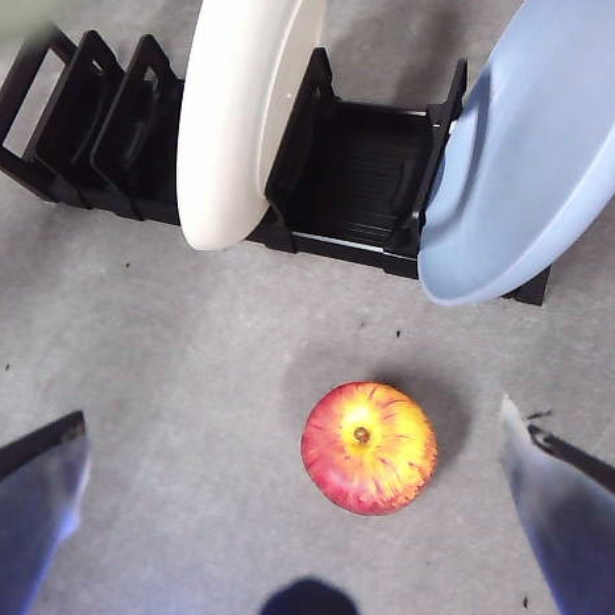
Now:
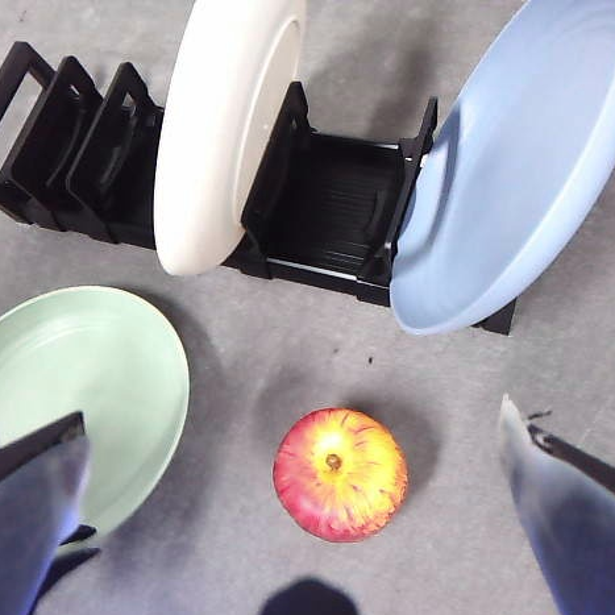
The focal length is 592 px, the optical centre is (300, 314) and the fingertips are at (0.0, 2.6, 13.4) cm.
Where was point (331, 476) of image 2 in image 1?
[359, 450]
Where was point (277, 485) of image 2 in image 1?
[305, 458]
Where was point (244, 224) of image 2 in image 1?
[268, 197]
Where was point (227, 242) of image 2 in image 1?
[251, 216]
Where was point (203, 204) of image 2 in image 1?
[226, 176]
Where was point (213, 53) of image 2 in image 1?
[234, 17]
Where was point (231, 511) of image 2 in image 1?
[260, 485]
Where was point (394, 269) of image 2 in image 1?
[422, 239]
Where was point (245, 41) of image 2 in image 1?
[267, 4]
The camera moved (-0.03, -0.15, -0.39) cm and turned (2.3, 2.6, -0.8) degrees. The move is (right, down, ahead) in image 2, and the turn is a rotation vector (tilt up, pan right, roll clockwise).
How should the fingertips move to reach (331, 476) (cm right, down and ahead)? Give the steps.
Match in image 1: (359, 450)
Lens distortion: small
Without the rotation = (359, 450) rotated by (-2.3, -2.6, 0.8) degrees = (330, 475)
Parallax in x = 330 - 331 = -1 px, too small to triangulate
Estimated depth ≈ 31.1 cm
Right of the camera = (x - centre x) · depth / focal length = (331 - 300) · 31.1 / 592 = 1.6 cm
Down from the camera = (y - centre y) · depth / focal length = (476 - 314) · 31.1 / 592 = 8.5 cm
Offset = (right, down, depth) - fingertips = (1.6, 8.5, 31.1) - (0.0, 2.6, 13.4) = (1.6, 5.9, 17.7) cm
Would closing now pinch that exact spot? no
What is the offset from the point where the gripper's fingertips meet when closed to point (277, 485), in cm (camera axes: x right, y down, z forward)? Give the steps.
Match in image 1: (305, 458)
Lens distortion: small
Without the rotation = (305, 458) rotated by (-2.3, -2.6, 0.8) degrees = (276, 483)
Parallax in y = 483 - 485 = -2 px, too small to triangulate
Estimated depth ≈ 31.8 cm
Right of the camera = (x - centre x) · depth / focal length = (277 - 300) · 31.8 / 592 = -1.2 cm
Down from the camera = (y - centre y) · depth / focal length = (485 - 314) · 31.8 / 592 = 9.2 cm
Offset = (right, down, depth) - fingertips = (-1.2, 9.2, 31.8) - (0.0, 2.6, 13.4) = (-1.2, 6.6, 18.4) cm
Would closing now pinch that exact spot? no
